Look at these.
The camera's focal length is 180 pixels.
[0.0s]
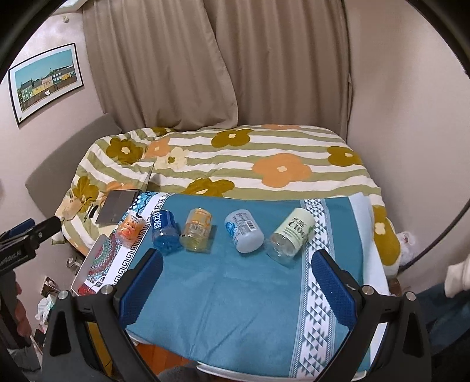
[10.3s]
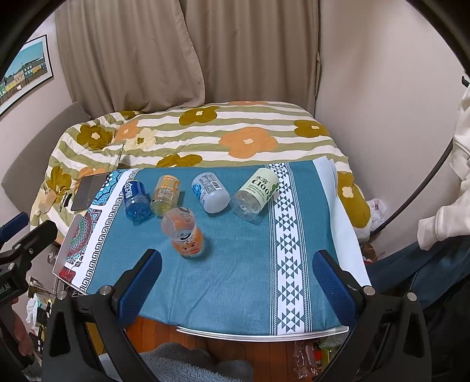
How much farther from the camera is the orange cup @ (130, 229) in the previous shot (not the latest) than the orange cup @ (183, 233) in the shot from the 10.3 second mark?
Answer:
12.3 cm.
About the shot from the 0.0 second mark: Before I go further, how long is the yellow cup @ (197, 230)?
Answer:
Around 9.9 cm.
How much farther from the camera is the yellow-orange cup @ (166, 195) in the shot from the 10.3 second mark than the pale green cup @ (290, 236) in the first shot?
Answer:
5.0 cm.
